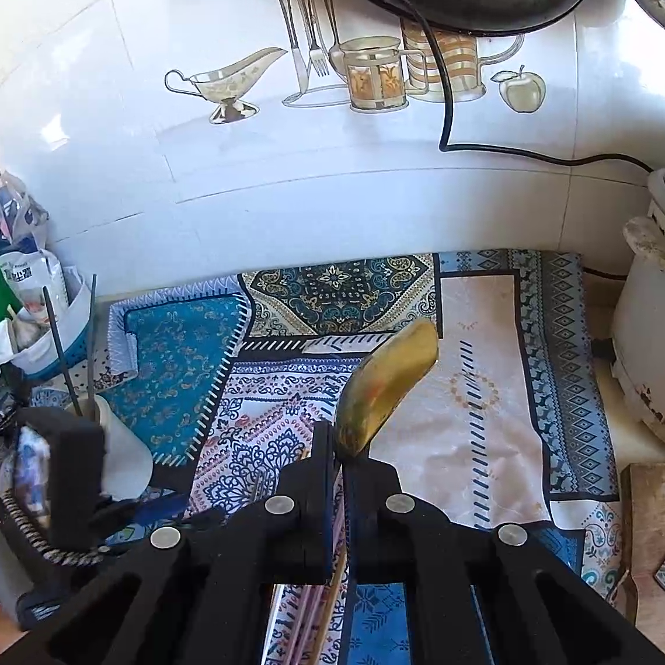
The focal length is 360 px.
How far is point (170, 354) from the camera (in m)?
0.466
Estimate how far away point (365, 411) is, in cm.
10.6
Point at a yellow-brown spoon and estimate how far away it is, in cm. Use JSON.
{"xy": [386, 385], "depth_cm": 10.6}
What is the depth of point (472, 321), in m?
0.401
